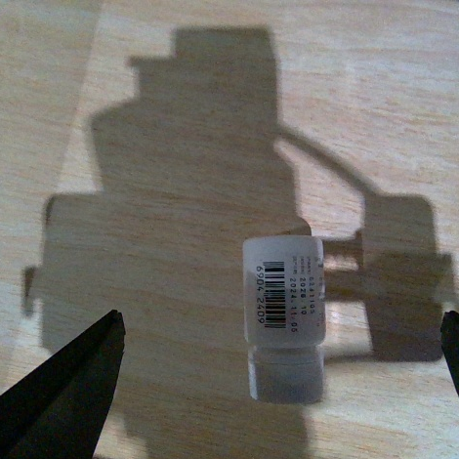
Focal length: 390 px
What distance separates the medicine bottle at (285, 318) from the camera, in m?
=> about 0.129 m
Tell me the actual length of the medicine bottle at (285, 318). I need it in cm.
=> about 5.6 cm
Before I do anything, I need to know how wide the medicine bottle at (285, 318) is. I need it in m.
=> about 0.028 m
